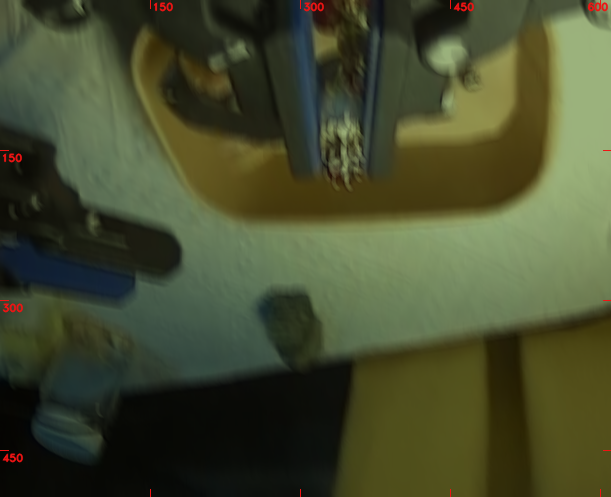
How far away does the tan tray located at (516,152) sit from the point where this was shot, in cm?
23.2cm.
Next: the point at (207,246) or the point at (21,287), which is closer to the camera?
The point at (21,287).
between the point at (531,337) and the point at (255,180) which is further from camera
The point at (531,337).
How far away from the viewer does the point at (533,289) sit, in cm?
34.0cm.
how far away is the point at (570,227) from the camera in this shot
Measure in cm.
29.4cm.
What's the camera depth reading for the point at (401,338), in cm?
40.8cm.
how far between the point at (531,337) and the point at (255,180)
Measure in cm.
24.1cm.
